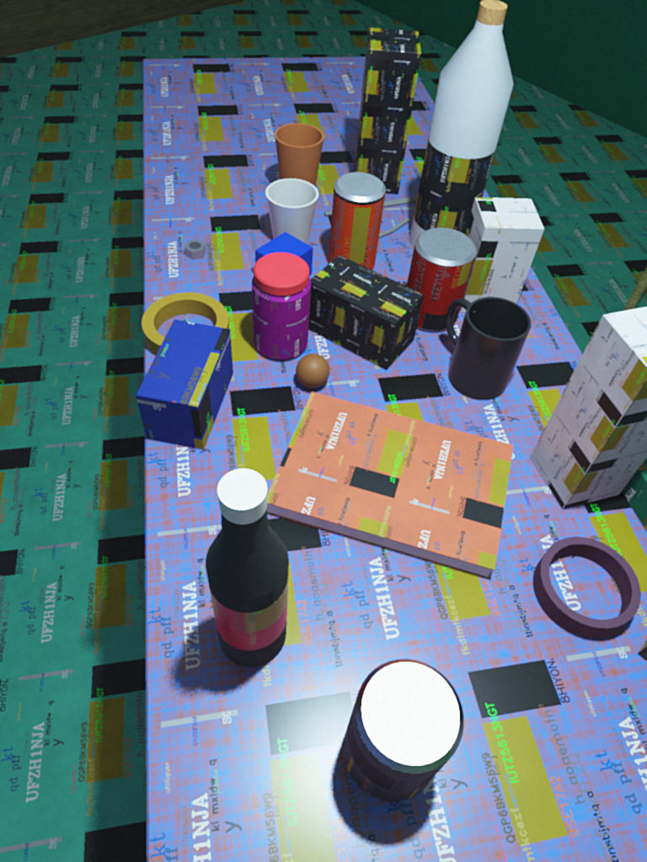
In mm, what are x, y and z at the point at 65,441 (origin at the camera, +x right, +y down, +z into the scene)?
(-696, 28, 1752)

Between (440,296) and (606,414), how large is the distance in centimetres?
28.0

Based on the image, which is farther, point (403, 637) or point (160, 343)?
point (160, 343)

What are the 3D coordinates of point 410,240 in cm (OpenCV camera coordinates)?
(12.8, -28.0, 95.5)

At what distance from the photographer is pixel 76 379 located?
6.215 ft

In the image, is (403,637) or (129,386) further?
(129,386)

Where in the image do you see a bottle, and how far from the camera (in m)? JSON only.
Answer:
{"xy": [465, 125], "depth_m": 0.785}

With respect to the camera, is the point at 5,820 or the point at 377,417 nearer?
the point at 377,417

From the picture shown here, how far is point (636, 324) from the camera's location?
552 millimetres

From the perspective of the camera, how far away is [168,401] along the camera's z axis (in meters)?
0.647

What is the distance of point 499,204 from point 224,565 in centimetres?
58.6

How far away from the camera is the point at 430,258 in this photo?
759mm

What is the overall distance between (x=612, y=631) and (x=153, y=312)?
609 mm

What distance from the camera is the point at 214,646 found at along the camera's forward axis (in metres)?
0.568

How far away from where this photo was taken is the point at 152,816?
19.11 inches

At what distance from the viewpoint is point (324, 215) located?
99.1 cm

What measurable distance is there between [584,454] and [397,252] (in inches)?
17.66

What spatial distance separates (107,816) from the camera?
1216 millimetres
